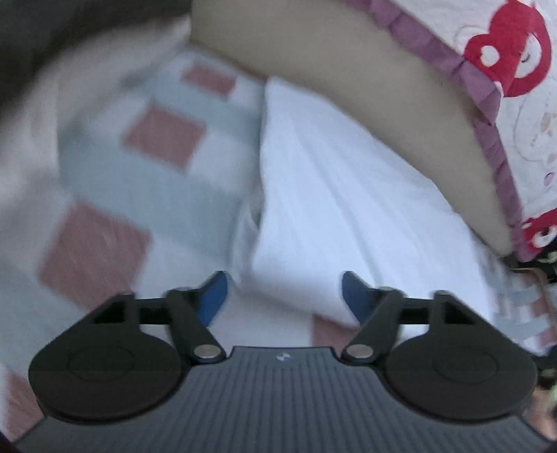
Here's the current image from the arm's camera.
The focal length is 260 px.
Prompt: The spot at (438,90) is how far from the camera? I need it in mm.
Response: 337 mm.

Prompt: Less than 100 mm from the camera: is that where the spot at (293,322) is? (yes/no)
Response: No.

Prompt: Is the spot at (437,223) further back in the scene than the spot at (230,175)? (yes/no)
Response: Yes.

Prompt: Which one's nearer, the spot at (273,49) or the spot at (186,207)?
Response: The spot at (186,207).

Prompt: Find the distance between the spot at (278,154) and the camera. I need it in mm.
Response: 239 mm.

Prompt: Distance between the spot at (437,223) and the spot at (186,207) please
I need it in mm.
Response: 374 mm.

